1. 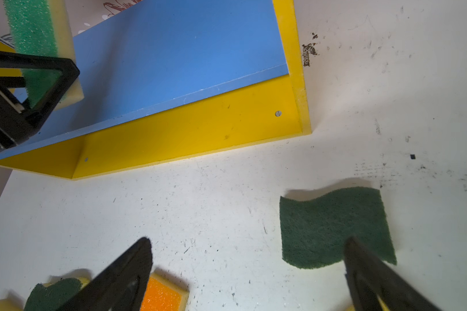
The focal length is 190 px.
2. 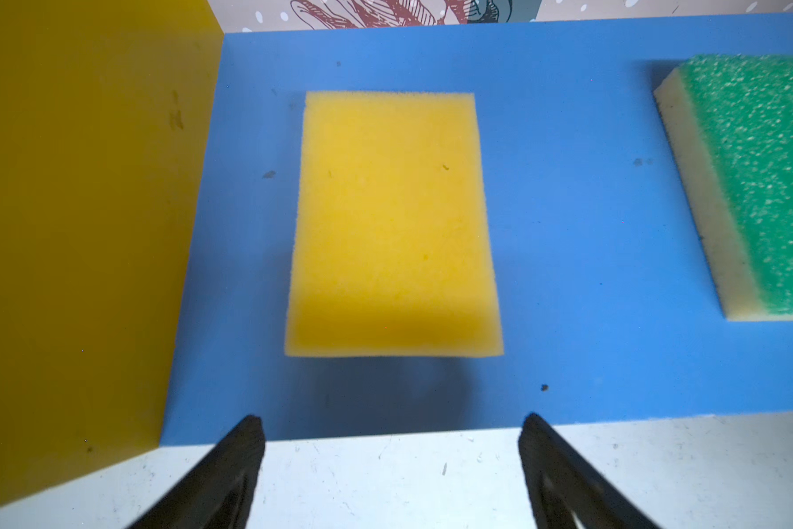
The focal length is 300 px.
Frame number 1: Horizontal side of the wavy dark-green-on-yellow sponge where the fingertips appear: left
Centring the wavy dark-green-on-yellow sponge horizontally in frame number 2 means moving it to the left.
